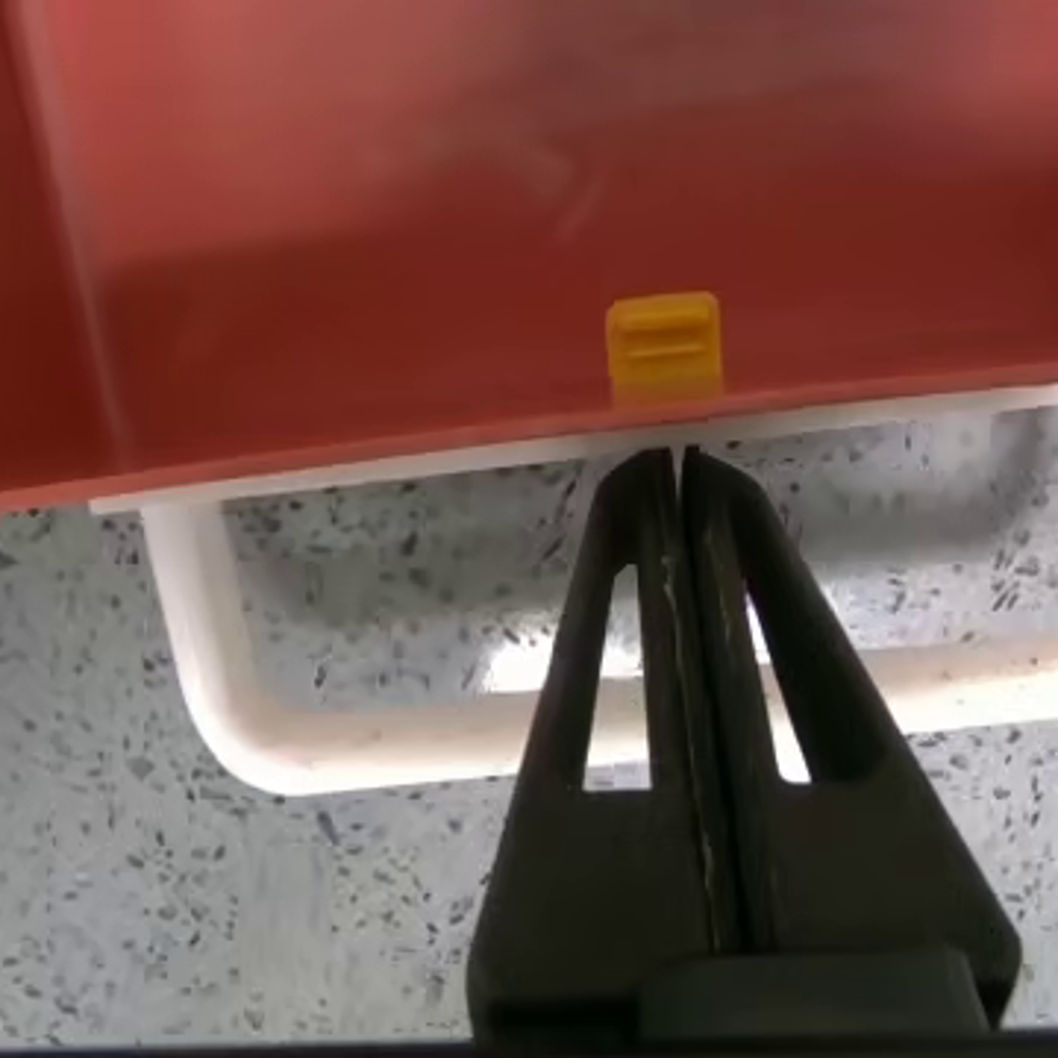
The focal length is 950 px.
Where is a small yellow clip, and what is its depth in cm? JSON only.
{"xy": [662, 327], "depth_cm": 12.0}
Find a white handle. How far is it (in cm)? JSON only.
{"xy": [251, 724], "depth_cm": 15.5}
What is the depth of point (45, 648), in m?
0.18
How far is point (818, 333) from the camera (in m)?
0.16
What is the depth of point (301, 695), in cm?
18.4
